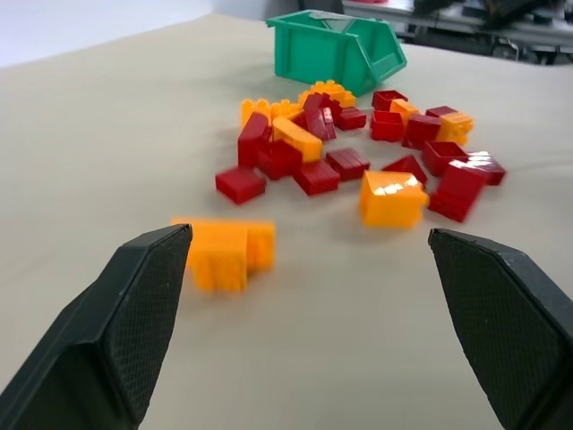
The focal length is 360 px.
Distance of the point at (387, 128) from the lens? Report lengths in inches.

14.5in

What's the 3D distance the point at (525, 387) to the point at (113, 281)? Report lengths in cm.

7.8cm

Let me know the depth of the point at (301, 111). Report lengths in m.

0.359m

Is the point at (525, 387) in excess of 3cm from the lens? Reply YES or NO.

YES

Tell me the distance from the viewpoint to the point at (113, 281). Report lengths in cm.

6.6cm

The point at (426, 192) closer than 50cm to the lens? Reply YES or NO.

YES

